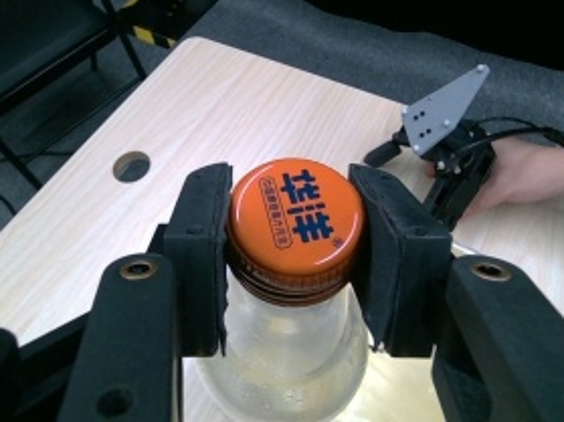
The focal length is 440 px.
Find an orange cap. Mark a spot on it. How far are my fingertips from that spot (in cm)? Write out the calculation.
Where the fingertips would meet: at (292, 204), depth ≈ 11.2 cm
Orange cap: at (296, 223), depth ≈ 8.9 cm
Forward = object depth − fingertip depth = 8.9 − 11.2 = -2.3 cm
Right of the fingertips ≈ -0.2 cm
Down from the fingertips ≈ 0.2 cm
Distance = √(forward² + right² + down²) = √((-2.3)² + (-0.2)² + 0.2²) = 2.3 cm
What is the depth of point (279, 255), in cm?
8.4
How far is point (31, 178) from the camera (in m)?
1.165
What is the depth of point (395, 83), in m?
1.382
